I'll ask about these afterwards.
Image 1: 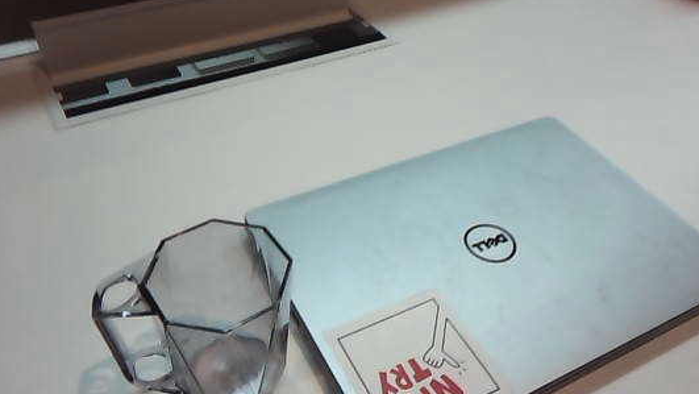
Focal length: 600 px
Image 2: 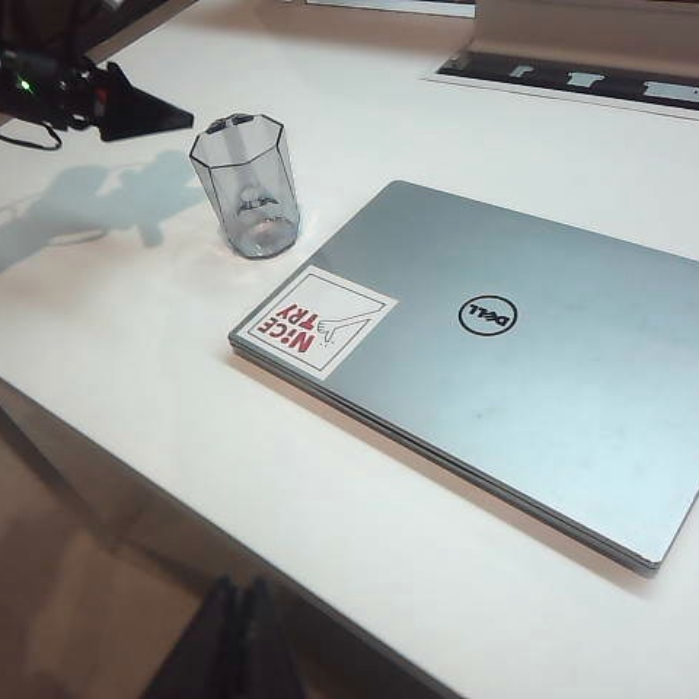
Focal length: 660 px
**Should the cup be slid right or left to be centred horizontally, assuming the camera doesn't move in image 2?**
Right.

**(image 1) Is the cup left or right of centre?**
Left.

